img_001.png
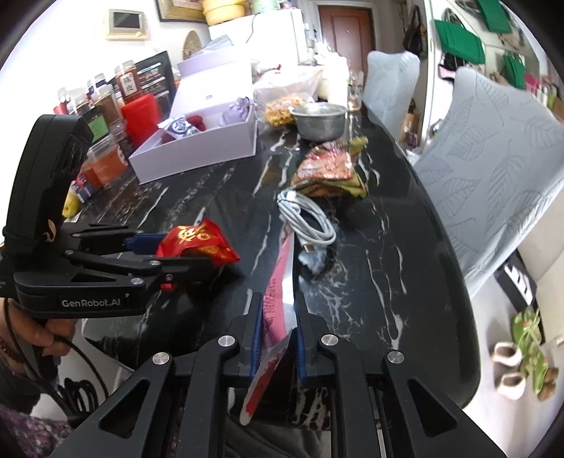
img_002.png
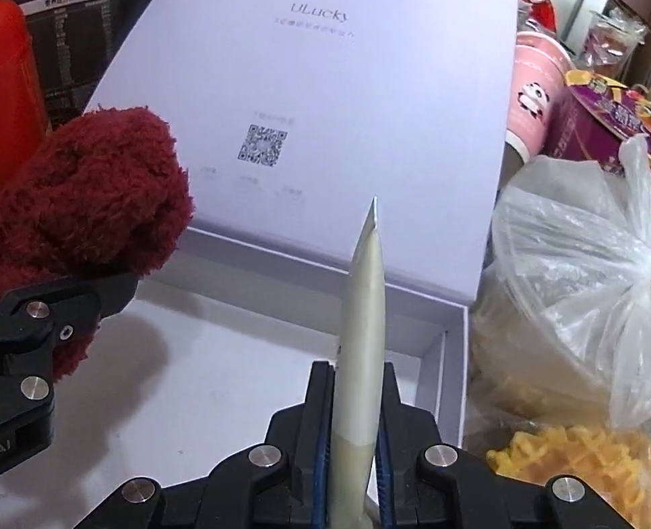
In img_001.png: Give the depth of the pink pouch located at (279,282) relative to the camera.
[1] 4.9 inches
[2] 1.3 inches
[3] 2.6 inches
1
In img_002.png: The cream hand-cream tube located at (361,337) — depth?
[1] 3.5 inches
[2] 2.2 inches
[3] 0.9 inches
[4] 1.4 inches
1
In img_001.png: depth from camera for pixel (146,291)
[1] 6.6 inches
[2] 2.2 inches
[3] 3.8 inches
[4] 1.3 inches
3
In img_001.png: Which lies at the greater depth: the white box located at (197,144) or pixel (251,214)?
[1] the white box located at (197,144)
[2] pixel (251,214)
1
